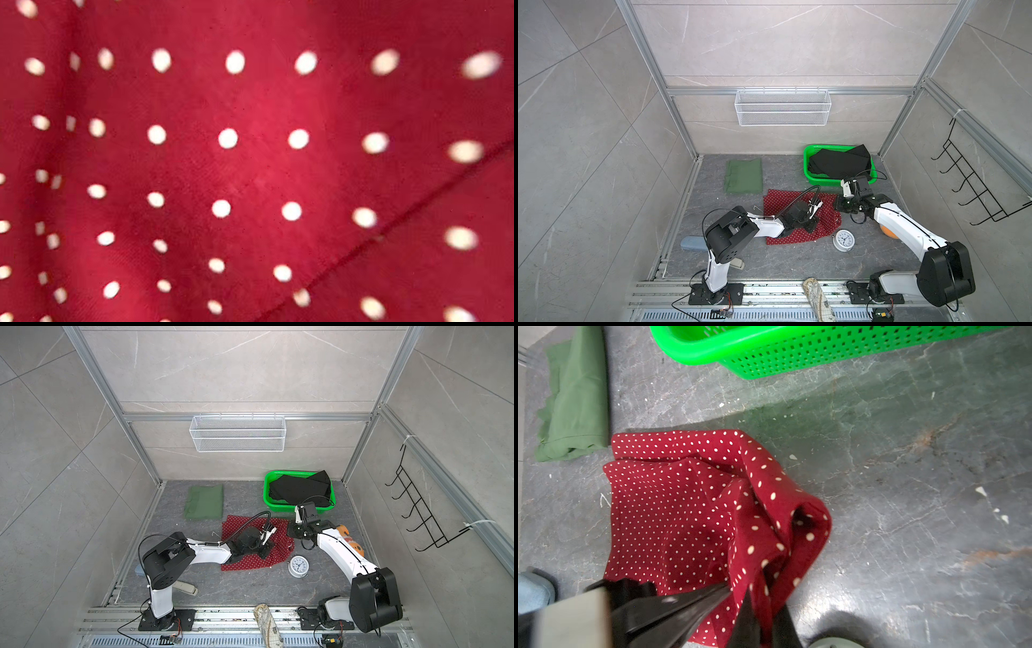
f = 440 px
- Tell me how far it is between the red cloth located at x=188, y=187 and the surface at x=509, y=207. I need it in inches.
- Estimated: 2.3 inches.
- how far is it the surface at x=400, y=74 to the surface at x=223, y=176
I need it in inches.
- Somewhere around 1.5 inches.
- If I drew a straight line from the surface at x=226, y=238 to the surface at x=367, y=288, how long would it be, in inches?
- Around 1.2 inches, point to point.
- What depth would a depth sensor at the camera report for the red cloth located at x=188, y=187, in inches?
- The red cloth located at x=188, y=187 sits about 3.9 inches away.
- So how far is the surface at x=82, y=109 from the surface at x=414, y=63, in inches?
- About 2.7 inches apart.
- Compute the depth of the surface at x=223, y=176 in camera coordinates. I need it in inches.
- It's about 3.7 inches away.
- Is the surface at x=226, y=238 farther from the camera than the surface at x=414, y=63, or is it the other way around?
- The surface at x=226, y=238 is deeper.
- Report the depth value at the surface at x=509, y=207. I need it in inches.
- I'd estimate 3.2 inches.
